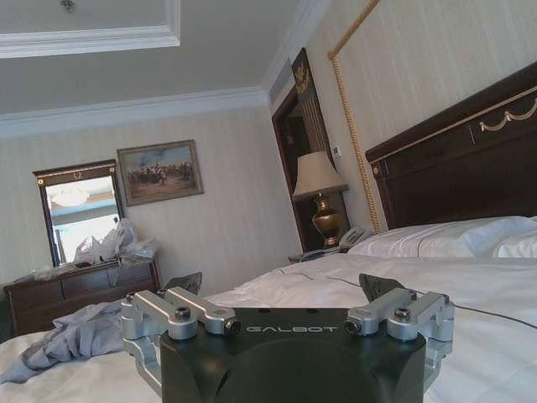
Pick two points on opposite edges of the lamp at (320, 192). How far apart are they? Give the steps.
True span ≈ 59.0 cm
Opposite edges: (298, 158), (340, 223)
Span in the image = √((340 - 298)² + (223 - 158)²) = 77 px
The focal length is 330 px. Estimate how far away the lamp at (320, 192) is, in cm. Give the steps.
Distance = focal length × true span / span in the image = 330 × 59.0 / 77 = 252.9 cm
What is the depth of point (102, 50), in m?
2.571
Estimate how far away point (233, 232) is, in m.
3.642
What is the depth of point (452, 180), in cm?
154.4
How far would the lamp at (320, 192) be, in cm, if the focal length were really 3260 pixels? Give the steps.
Distance = focal length × true span / span in the image = 3260 × 59.0 / 77 = 2497.9 cm
